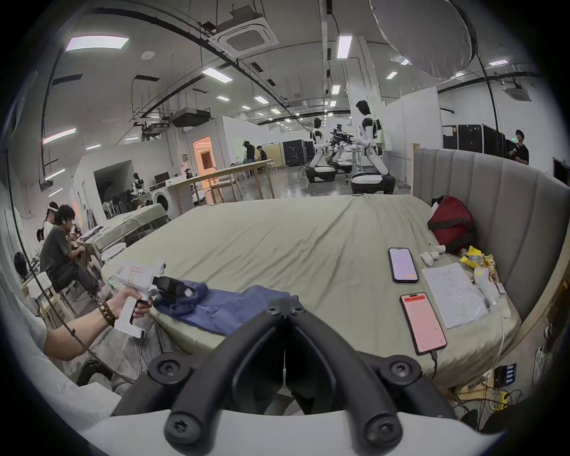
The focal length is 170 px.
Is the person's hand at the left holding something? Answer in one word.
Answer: Yes
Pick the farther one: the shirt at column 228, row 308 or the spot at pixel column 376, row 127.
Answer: spot at pixel column 376, row 127
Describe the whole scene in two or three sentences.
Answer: A black gripper points over a bed with a pale green sheet, where a crumpled blue cloth lies near a hand holding a white device. Phones, papers and a dark red bag sit on the right side by a grey padded headboard. Behind the bed is a large, bright indoor space with robots, tables and several people.
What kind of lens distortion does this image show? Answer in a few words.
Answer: Strong fisheye distortion with dark corners
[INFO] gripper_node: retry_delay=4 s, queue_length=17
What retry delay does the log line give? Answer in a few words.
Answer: 4 s
